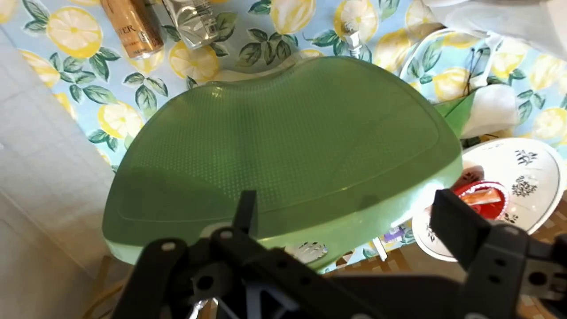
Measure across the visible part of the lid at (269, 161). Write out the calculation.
Real size: about 26.3 cm
Edge pixels: (124, 156), (461, 168)
Size in pixels = sqrt((461 - 124)^2 + (168 - 156)^2) = 337 px
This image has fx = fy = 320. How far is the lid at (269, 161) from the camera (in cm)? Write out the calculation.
Depth = focal length * real size / size in pixels = 320 * 26.3 / 337 = 25.0 cm
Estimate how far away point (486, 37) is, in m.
0.572
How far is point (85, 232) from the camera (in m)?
1.688
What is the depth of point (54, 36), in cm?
52.3
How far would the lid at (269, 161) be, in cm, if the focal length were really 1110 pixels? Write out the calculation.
Depth = focal length * real size / size in pixels = 1110 * 26.3 / 337 = 86.6 cm
